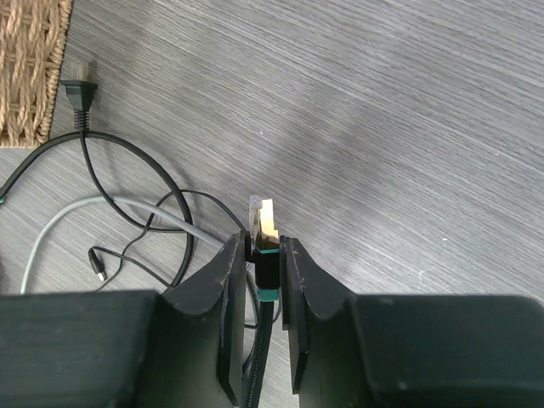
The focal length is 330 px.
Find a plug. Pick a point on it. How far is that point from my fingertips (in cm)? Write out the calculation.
Where the fingertips would meet: pixel (267, 243), depth ≈ 14.9 cm
Plug: pixel (97, 265), depth ≈ 33.2 cm
Ahead = object depth - fingertip depth = 33.2 - 14.9 = 18.3 cm
Right of the fingertips ≈ -17.4 cm
Down from the fingertips ≈ 4.4 cm
Straight-line distance = √(ahead² + right² + down²) = √(18.3² + (-17.4)² + 4.4²) = 25.6 cm
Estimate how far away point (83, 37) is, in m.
0.291
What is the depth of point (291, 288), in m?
0.089
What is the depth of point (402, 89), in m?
0.222
